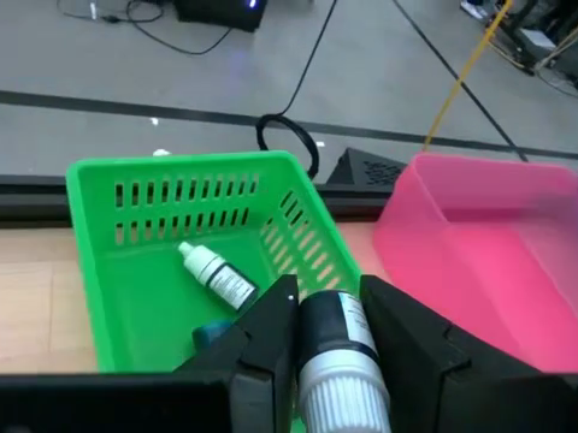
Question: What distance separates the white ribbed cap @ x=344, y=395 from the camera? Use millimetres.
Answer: 68 millimetres.

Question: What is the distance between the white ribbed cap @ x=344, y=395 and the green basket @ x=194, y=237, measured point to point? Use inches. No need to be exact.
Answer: 7 inches.

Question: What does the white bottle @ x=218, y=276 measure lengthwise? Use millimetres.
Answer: 47 millimetres.

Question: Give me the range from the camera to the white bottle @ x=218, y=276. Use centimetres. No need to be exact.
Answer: 20 centimetres.

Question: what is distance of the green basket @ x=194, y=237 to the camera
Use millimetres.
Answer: 225 millimetres.

